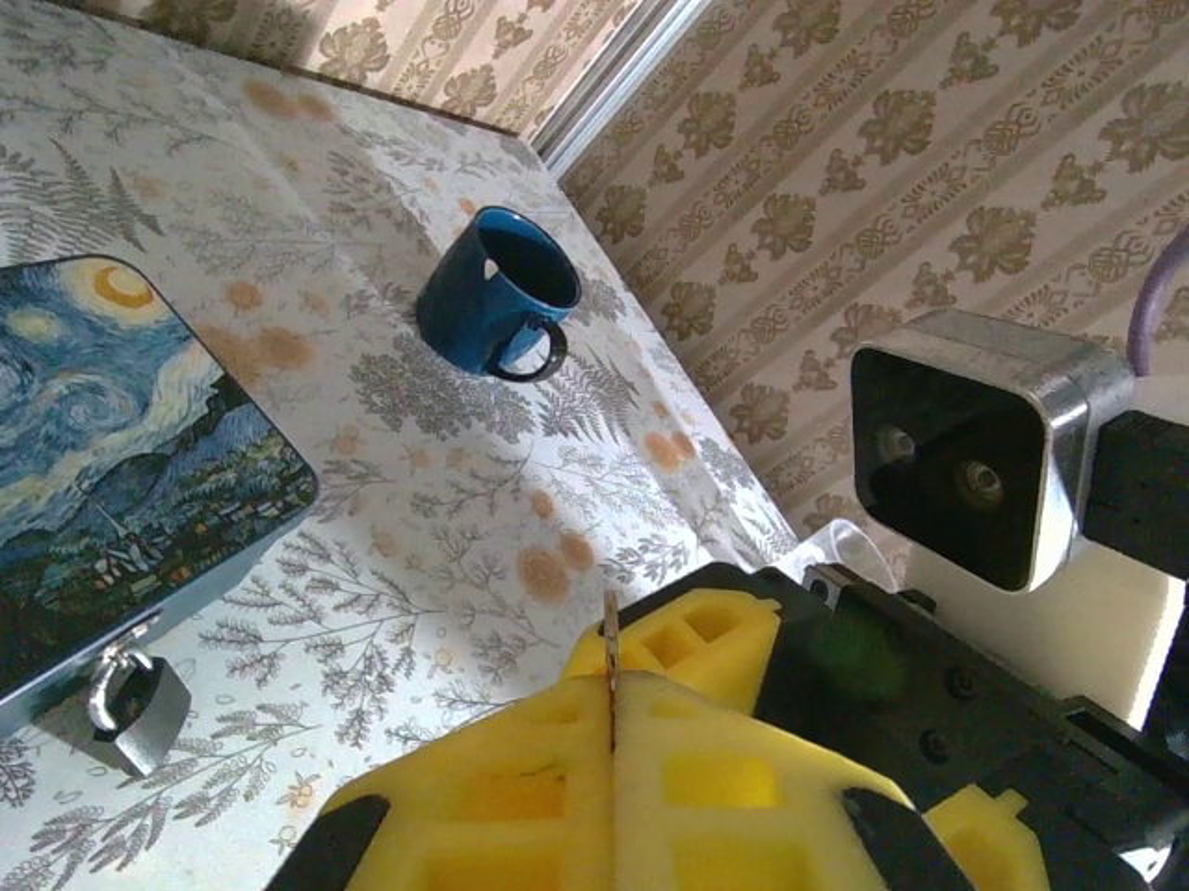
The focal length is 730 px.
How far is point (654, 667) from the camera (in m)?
0.149
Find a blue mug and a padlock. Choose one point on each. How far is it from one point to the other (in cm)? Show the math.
Blue mug: pixel (502, 292), depth ≈ 45.4 cm
Padlock: pixel (138, 719), depth ≈ 24.2 cm
Offset in the image plane ≈ 21.2 cm
Depth offset = 45.4 − 24.2 = 21.2 cm
Straight-line distance = √(offset in the image plane² + depth offset²) = √(21.2² + 21.2²) = 30.0 cm
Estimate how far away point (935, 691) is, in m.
0.145
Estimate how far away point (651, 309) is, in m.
0.836
